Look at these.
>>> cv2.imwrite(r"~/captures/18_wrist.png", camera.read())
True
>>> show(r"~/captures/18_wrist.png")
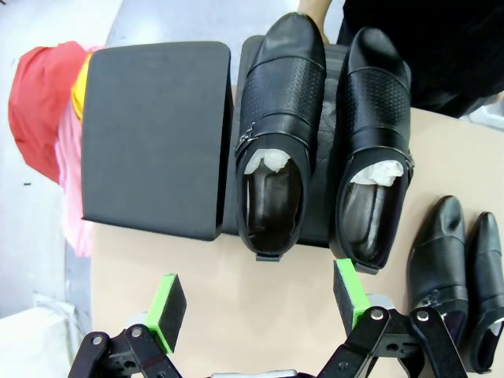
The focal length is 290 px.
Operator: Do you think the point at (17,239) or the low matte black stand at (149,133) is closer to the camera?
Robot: low matte black stand at (149,133)
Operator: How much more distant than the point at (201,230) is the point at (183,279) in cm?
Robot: 6
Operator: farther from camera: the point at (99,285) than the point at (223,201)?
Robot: Yes.
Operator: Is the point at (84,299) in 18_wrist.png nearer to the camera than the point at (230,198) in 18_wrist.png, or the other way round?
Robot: point at (230,198) in 18_wrist.png
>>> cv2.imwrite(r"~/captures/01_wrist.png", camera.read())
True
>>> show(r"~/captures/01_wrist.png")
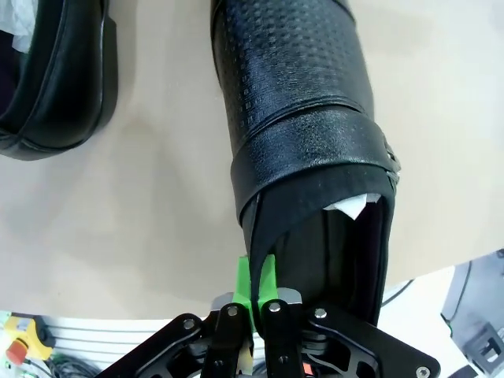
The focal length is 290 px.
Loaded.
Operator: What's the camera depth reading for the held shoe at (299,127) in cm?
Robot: 10
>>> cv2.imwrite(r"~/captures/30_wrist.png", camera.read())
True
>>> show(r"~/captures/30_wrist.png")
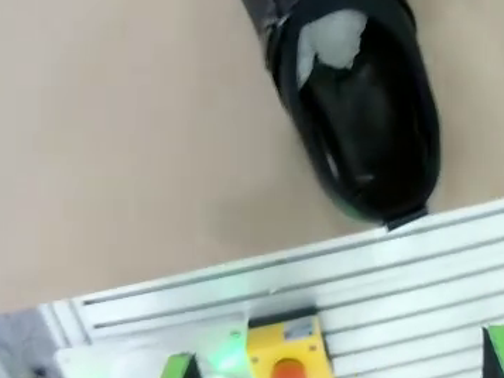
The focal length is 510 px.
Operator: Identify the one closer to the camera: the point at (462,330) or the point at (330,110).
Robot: point at (330,110)
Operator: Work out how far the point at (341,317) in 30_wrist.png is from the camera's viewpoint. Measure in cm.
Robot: 51
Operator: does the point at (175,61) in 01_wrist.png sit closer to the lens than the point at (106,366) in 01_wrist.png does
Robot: Yes.
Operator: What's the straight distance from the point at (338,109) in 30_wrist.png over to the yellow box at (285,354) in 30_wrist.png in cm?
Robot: 28
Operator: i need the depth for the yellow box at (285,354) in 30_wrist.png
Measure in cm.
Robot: 47
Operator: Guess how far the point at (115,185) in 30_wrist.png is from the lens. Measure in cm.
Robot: 36
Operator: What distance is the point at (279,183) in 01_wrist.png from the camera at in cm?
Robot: 10
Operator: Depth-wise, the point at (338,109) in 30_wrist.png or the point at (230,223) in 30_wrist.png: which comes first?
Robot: point at (338,109) in 30_wrist.png
